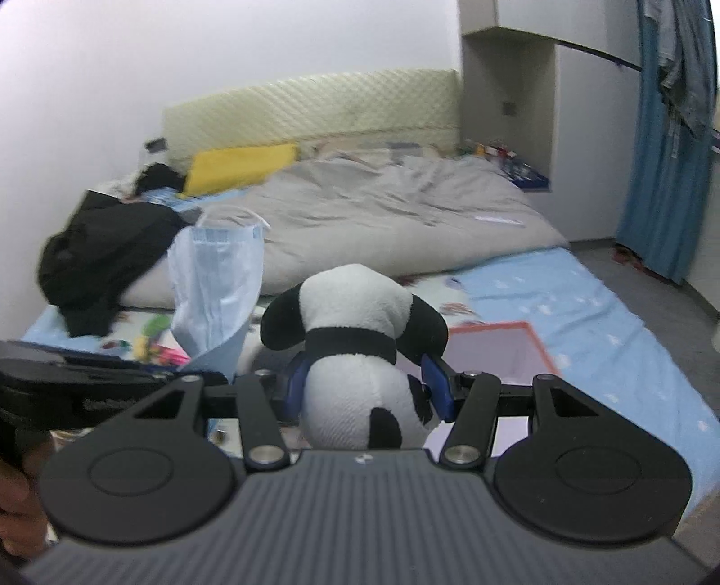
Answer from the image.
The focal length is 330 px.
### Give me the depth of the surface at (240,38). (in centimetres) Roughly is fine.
153 cm

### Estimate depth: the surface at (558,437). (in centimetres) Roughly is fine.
6 cm

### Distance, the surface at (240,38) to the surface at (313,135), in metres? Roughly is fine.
0.81 m

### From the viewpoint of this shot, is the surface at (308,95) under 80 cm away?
No

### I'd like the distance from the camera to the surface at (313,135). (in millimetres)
1826 mm

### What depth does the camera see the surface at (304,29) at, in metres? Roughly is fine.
1.55 m

